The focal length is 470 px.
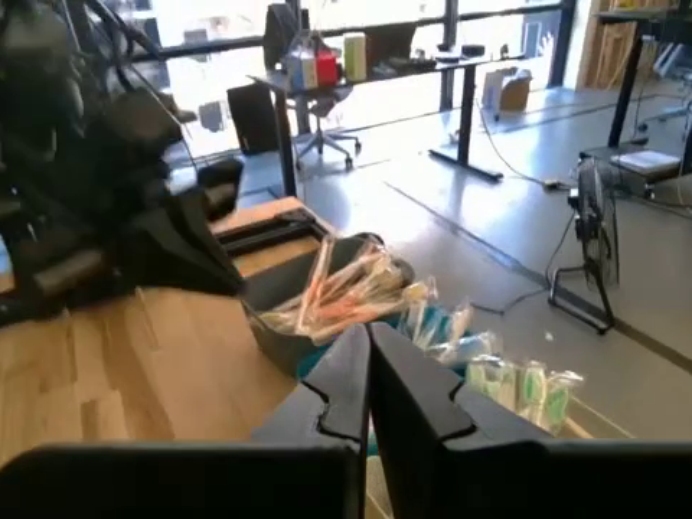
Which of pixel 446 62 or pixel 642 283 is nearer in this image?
pixel 642 283

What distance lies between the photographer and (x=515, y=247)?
2442 mm

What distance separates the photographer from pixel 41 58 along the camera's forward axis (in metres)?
0.27

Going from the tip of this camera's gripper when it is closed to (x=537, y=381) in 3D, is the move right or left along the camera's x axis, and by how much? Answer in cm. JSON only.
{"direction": "right", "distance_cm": 14.8}

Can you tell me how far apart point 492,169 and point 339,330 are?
310.6 cm

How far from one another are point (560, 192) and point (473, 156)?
0.81m

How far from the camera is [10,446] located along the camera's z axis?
473 mm

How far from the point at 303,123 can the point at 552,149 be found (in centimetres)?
195.6

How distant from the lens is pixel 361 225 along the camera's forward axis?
108.00 inches

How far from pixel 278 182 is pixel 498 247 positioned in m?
1.58

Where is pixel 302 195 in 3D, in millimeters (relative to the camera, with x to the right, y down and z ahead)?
(-304, -444, 3216)

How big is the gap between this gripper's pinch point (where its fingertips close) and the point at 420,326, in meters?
0.40

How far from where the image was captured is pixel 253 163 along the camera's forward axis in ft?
11.84

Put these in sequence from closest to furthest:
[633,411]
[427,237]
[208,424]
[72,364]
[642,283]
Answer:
[208,424] → [72,364] → [633,411] → [642,283] → [427,237]

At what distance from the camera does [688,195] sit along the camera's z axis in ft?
9.16

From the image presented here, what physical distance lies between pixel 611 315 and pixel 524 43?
406.5 centimetres

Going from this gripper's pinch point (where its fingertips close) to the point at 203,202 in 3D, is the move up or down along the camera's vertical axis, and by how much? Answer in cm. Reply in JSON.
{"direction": "up", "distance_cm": 6.2}

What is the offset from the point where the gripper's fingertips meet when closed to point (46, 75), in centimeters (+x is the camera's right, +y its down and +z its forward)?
(-19.0, -13.1, 16.6)

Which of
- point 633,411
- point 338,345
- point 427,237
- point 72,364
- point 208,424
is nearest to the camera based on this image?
point 338,345

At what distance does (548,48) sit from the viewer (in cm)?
508.0

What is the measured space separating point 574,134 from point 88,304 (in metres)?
4.12

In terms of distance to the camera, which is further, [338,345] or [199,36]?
[199,36]

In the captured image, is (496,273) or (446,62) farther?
(446,62)

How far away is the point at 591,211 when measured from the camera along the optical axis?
1.84m

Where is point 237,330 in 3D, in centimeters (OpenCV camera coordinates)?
(-14.7, 9.6, 62.4)

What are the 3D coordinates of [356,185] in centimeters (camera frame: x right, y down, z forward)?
(7.5, -52.3, 329.0)

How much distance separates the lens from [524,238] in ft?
8.29
